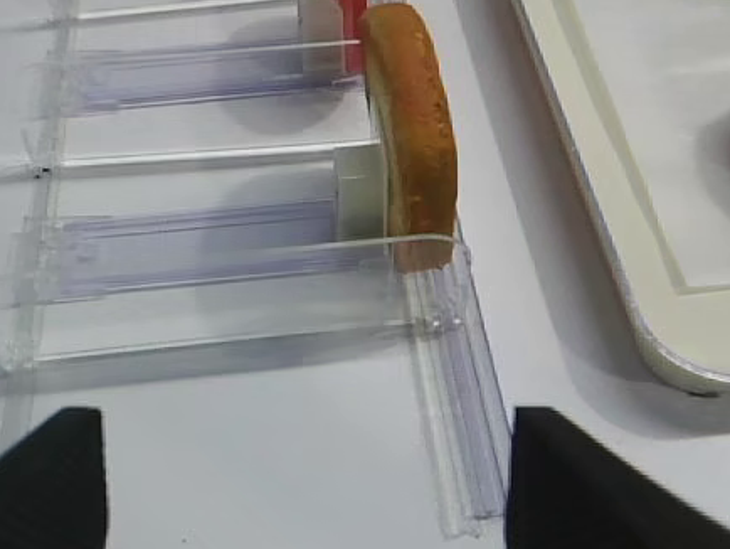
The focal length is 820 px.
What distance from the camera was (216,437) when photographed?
29.3cm

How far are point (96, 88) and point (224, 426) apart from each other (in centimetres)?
19.7

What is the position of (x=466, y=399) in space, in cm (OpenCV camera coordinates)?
(3.7, 4.5, 30.1)

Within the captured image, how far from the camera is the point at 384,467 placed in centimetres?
28.6

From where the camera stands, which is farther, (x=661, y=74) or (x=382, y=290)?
(x=661, y=74)

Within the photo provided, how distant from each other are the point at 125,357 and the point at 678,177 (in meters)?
0.240

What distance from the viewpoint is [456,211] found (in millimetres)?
286

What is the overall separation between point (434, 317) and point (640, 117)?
14.1 centimetres

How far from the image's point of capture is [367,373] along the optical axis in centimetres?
30.9

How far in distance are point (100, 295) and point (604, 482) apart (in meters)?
0.272

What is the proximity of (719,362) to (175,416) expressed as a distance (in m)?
0.196

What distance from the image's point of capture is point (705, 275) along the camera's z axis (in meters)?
0.329

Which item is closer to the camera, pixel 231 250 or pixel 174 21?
pixel 231 250

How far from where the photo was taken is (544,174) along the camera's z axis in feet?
1.209

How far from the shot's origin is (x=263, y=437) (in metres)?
0.293

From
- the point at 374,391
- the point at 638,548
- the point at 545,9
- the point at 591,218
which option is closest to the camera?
the point at 638,548

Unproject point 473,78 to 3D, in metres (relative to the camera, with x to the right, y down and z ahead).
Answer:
(0.052, -0.095, 0.404)

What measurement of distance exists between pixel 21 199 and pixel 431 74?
0.656 feet

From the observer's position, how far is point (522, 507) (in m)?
0.115

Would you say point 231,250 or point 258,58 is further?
point 258,58

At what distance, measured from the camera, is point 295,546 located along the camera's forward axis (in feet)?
0.888

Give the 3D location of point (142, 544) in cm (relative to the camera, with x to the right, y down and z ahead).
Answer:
(-7.4, 9.0, 27.1)

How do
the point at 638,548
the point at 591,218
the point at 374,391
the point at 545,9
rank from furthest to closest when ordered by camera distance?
1. the point at 545,9
2. the point at 591,218
3. the point at 374,391
4. the point at 638,548
